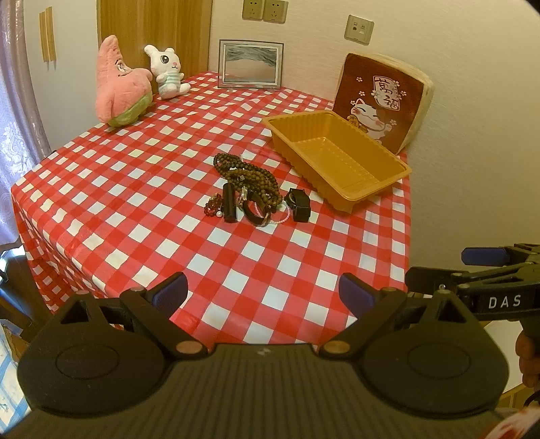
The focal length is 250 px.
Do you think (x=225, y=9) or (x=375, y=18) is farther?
(x=225, y=9)

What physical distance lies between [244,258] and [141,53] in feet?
2.23

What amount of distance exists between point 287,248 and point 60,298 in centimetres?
73.0

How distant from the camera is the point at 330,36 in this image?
2.189ft

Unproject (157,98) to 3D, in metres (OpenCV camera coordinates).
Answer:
(-0.333, -0.363, 0.687)

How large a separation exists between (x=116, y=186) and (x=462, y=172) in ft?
3.55

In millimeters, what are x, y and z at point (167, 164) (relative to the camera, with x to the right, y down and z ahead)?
(-189, -98, 468)

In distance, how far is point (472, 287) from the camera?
3.99 inches

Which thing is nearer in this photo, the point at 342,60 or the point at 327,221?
the point at 327,221

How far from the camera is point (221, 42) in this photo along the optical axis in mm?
683

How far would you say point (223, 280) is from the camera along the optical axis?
314 millimetres

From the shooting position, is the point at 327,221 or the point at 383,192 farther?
the point at 383,192

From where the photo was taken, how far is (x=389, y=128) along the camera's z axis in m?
0.57

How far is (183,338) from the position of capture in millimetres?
65

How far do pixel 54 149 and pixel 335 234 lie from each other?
143.1 cm

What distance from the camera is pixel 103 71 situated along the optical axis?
45.3cm

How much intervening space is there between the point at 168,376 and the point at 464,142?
1009 millimetres

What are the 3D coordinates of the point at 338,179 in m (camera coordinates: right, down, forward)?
(0.153, -0.070, 0.496)

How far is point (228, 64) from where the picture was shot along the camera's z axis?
728mm

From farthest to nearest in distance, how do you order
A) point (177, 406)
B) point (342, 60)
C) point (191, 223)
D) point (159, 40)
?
point (342, 60)
point (159, 40)
point (191, 223)
point (177, 406)

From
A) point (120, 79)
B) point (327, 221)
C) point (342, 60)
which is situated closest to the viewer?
point (327, 221)

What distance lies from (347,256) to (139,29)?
0.79 meters

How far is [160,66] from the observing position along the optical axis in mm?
598
